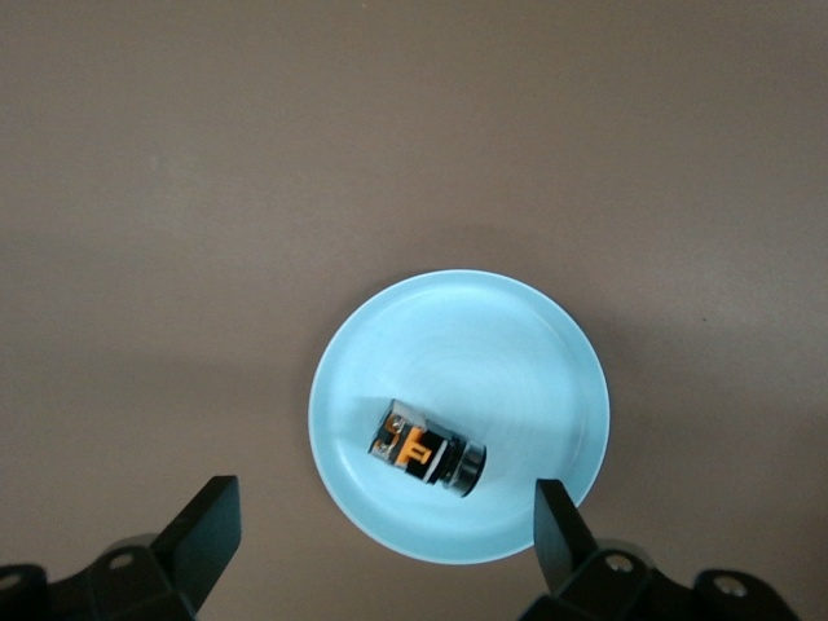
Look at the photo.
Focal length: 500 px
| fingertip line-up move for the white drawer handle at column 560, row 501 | No white drawer handle in this image. |
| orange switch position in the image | column 423, row 452 |
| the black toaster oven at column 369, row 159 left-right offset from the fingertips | Black toaster oven not visible. |
